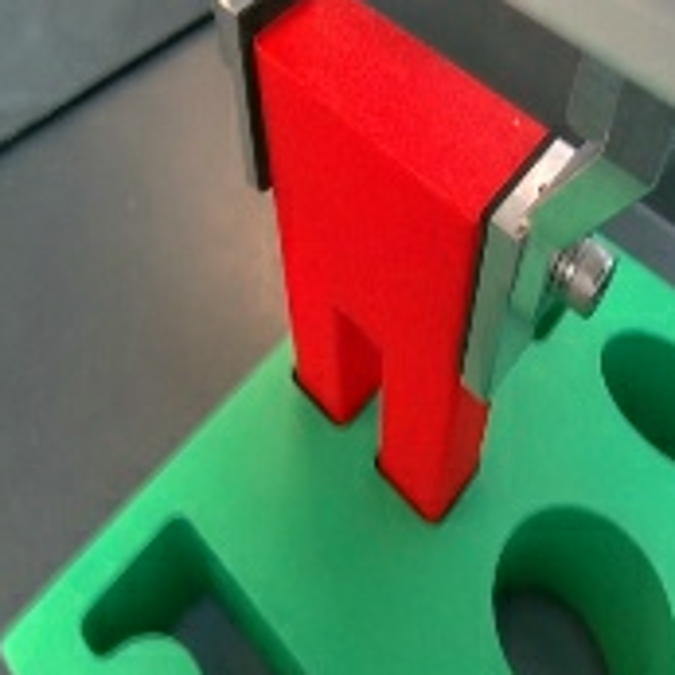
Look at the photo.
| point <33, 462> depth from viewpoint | 252 mm |
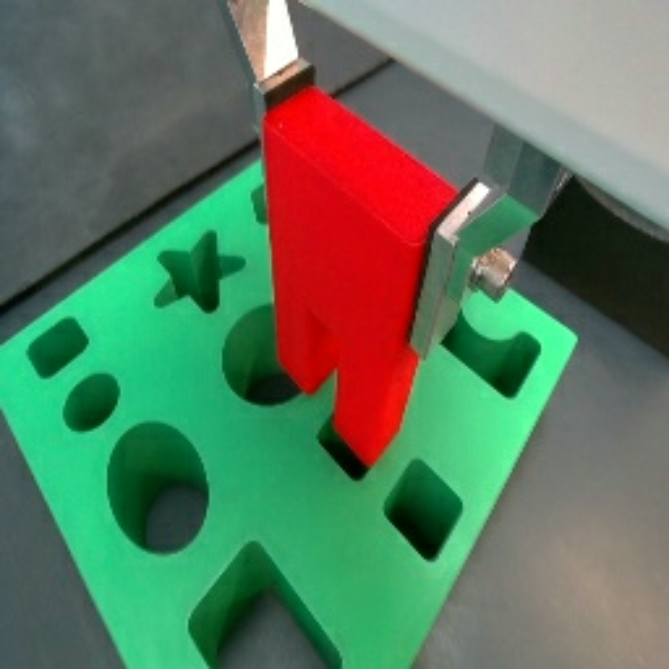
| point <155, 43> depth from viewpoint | 342 mm |
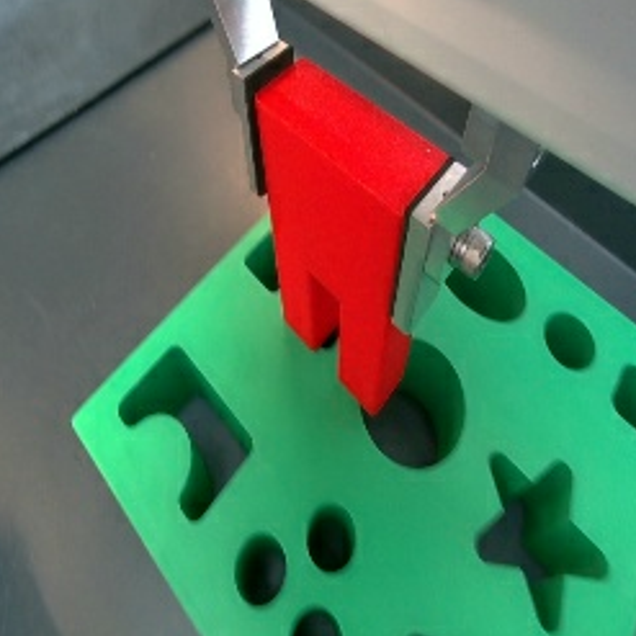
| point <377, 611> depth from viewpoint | 162 mm |
